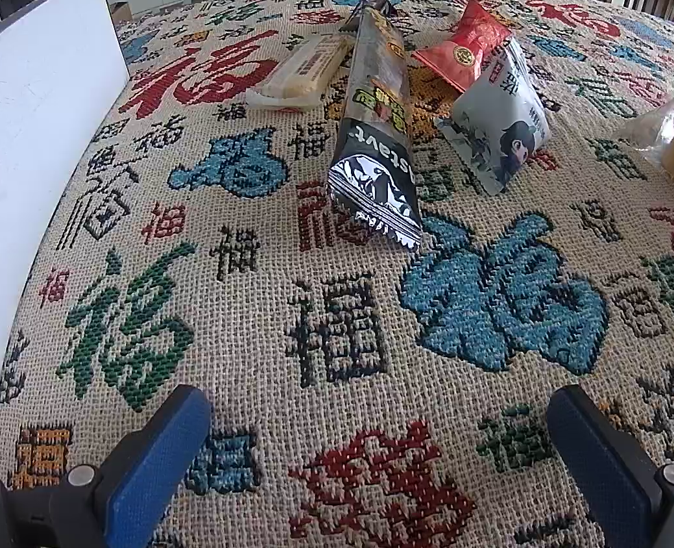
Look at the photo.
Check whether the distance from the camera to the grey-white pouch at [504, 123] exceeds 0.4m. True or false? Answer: false
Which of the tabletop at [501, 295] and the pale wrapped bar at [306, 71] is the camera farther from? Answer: the pale wrapped bar
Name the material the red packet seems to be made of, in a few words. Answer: Thin plastic film
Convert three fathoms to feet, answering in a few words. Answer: 18 feet
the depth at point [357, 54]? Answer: 0.191m
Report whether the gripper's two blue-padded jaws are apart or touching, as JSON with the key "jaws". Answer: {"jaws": "apart"}
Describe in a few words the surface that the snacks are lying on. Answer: Beige woven fabric with colourful Chinese characters
